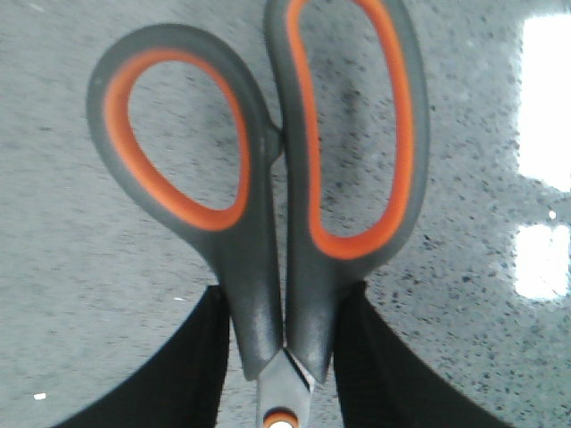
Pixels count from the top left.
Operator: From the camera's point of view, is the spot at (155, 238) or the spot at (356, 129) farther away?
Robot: It would be the spot at (155, 238).
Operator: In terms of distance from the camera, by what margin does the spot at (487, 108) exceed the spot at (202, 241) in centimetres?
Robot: Around 8.1 cm deeper.
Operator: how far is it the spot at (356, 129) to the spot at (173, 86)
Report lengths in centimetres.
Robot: approx 9.9 cm
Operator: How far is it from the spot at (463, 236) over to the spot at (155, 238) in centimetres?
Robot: It comes to 16.5 cm.
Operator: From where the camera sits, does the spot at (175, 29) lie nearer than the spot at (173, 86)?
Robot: yes
